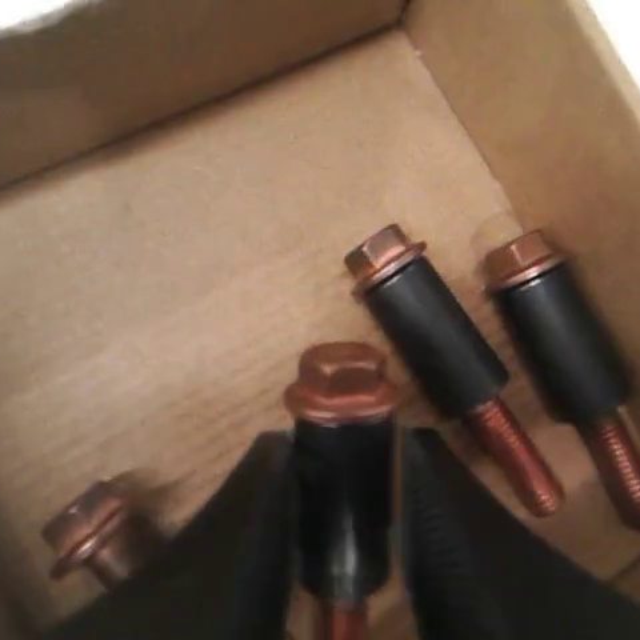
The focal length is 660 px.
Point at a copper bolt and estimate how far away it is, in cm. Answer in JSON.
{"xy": [494, 423], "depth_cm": 14.8}
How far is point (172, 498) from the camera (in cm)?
14.5
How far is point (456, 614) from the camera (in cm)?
7.5
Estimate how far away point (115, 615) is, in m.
0.065
